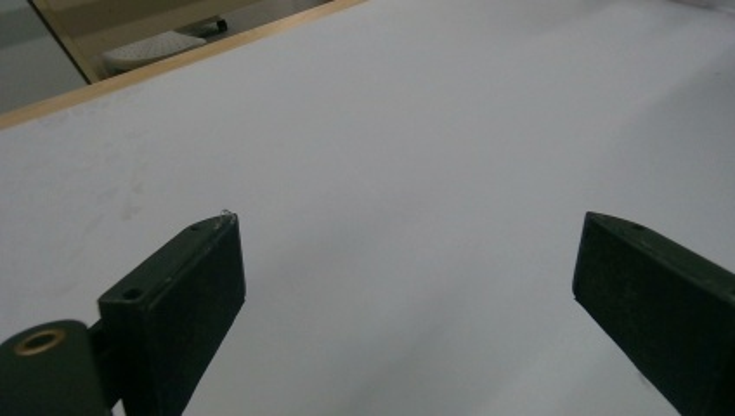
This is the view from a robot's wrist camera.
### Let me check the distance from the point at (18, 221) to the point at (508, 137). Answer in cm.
32.7 cm

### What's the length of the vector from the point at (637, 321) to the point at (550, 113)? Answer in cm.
22.0 cm

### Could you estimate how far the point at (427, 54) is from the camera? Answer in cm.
34.0 cm

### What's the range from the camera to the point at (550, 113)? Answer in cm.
26.5 cm

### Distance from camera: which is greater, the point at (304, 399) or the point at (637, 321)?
the point at (304, 399)

